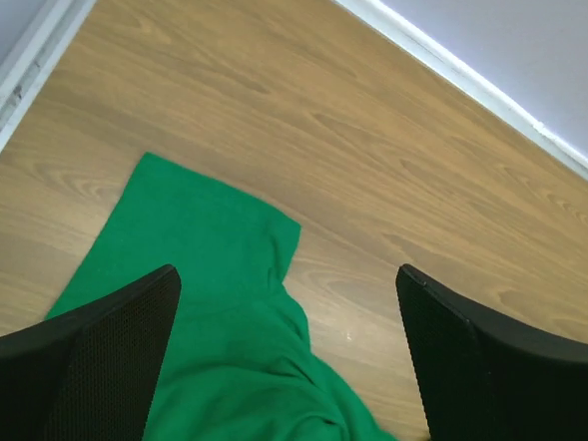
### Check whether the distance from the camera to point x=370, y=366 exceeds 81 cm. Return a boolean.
False

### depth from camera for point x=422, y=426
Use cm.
About 42.9 cm

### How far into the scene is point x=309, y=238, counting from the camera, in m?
About 0.407 m

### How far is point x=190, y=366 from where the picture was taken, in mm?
About 343 mm

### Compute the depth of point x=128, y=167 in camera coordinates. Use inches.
About 13.7 in

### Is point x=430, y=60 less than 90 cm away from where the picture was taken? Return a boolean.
True

